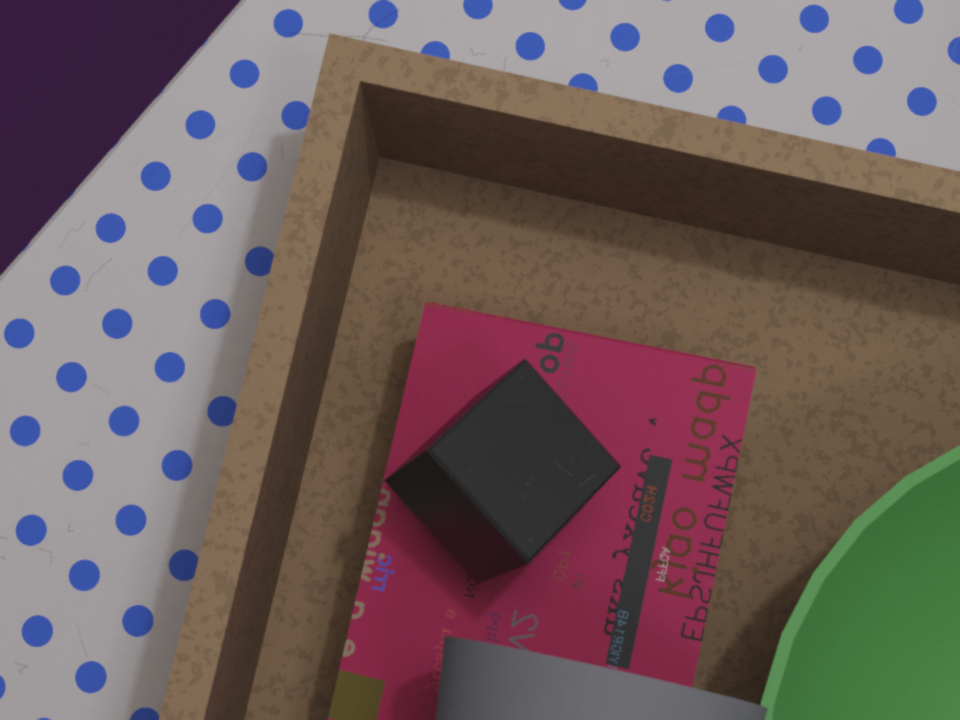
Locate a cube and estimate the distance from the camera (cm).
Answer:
[503, 474], 32.1 cm

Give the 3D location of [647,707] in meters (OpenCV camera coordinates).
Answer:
(0.034, 0.071, 0.281)

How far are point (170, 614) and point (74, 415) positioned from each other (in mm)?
66

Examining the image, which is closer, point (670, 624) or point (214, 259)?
point (670, 624)

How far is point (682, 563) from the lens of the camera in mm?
356

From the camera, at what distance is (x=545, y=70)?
1.402 feet

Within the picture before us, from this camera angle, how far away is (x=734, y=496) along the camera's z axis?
408mm

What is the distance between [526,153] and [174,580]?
0.163 metres

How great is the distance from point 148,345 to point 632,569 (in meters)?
0.163

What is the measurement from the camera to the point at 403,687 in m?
0.362

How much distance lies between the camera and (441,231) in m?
0.418

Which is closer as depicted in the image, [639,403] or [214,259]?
[639,403]

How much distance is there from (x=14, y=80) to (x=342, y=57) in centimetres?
106.6

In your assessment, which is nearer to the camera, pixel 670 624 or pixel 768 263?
pixel 670 624

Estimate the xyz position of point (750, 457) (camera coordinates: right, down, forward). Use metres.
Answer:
(0.081, 0.029, 0.410)

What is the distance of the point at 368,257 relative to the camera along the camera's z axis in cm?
41.7

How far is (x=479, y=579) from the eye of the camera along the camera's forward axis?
1.129 ft

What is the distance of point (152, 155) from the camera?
42.4 centimetres
